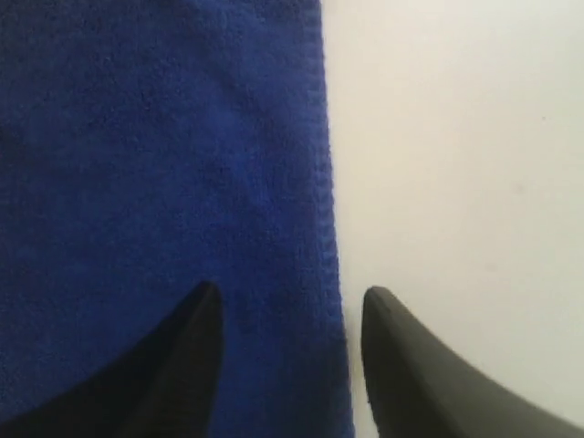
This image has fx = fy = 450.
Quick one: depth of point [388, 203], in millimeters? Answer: 139 millimeters
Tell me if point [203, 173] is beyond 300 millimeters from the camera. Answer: no
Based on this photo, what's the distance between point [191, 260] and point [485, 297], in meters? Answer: 0.090 meters
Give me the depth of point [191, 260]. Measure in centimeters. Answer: 13.8 centimeters
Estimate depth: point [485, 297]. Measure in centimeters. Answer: 13.7 centimeters
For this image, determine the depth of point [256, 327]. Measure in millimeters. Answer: 137 millimeters
